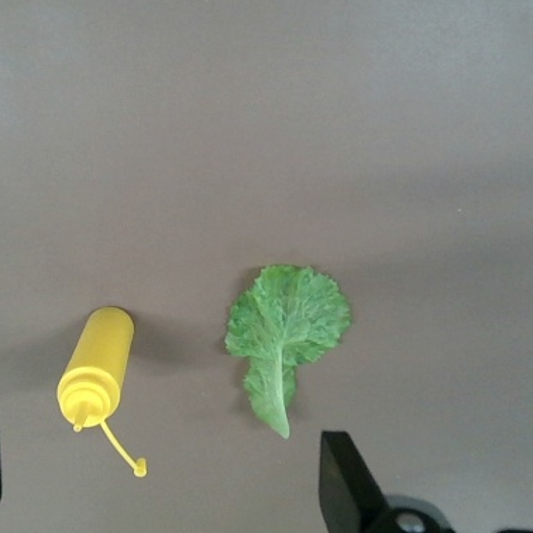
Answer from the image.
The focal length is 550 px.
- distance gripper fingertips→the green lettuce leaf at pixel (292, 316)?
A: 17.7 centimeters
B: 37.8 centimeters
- B
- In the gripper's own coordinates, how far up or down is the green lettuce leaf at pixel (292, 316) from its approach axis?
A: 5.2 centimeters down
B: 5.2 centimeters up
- A
